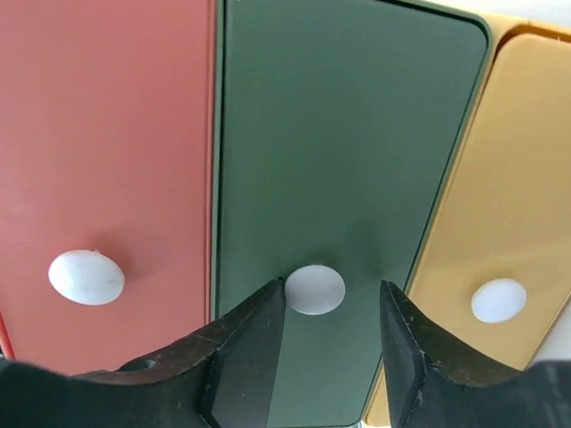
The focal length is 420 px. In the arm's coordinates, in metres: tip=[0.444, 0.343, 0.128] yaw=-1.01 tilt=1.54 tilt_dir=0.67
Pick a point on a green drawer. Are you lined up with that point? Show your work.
Green drawer: pixel (348, 85)
Spot straight below the gripper: (330, 289)
Error right in the picture ≈ 0.064 m
Error up in the picture ≈ 0.030 m
Picture right, in the arm's axes = (cos(yaw), sin(yaw)) = (cos(-1.01), sin(-1.01)) = (0.532, -0.847)
Picture up, in the arm's axes = (-sin(yaw), cos(yaw)) = (0.847, 0.532)
Move = error right × picture right + error up × picture up = 0.064 × (0.532, -0.847) + 0.030 × (0.847, 0.532) = (0.059, -0.038) m
New position = tip + move = (0.444, 0.343) + (0.059, -0.038) = (0.503, 0.305) m
Distance to move = √(0.059² + (-0.038)²) = 0.070 m
Lined up (within 0.02 m)? 0.070 ≥ 0.02, so no
